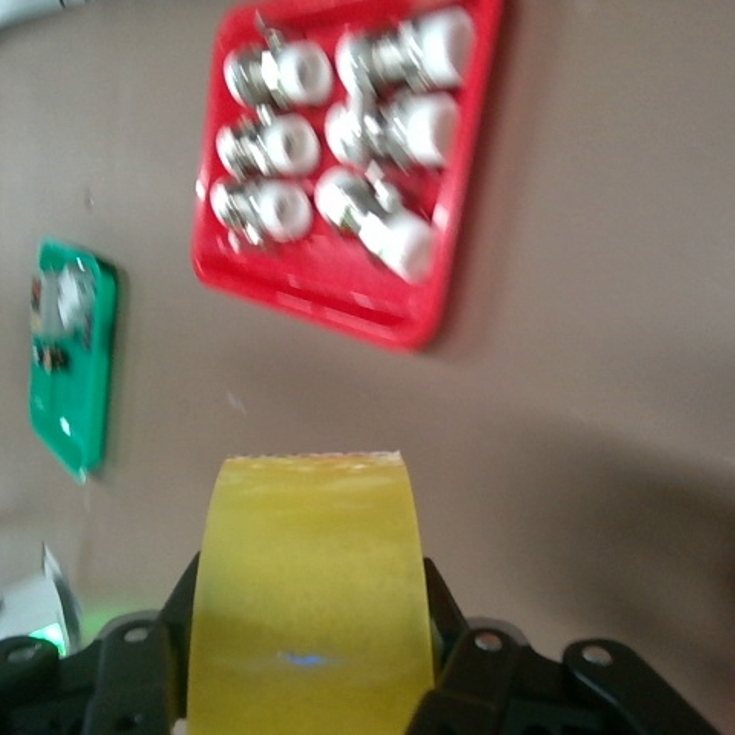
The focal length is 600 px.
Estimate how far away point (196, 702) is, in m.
0.116
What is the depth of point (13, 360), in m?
1.193
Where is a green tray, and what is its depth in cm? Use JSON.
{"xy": [69, 397], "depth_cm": 93.7}
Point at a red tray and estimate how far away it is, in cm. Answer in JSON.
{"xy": [323, 279], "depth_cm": 51.4}
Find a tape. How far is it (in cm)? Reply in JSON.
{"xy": [311, 639], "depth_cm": 12.3}
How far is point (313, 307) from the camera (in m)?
0.499
